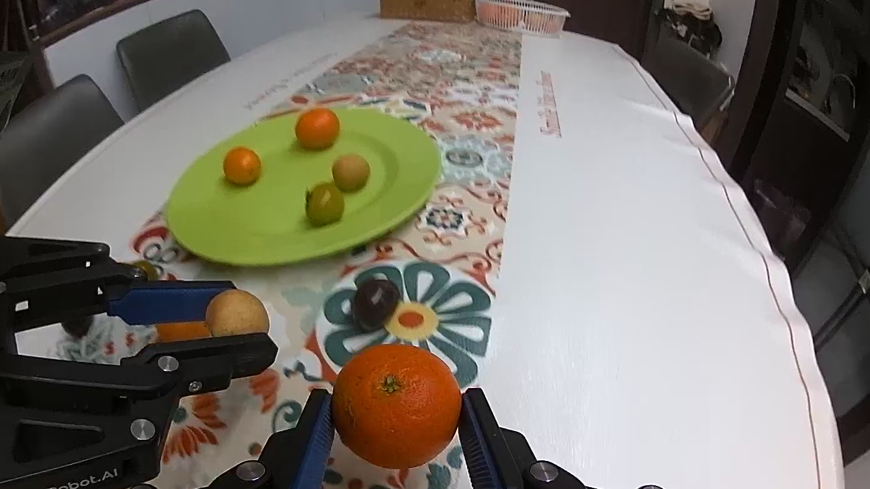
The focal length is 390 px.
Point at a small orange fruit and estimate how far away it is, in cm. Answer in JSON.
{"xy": [396, 399], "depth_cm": 10.3}
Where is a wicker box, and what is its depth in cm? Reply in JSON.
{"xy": [399, 2], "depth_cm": 84.4}
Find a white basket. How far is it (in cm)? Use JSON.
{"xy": [496, 10], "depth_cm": 77.5}
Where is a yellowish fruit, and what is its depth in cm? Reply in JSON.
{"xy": [233, 312], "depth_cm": 13.8}
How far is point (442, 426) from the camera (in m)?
0.105
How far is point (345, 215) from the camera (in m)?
0.260
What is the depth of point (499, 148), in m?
0.340
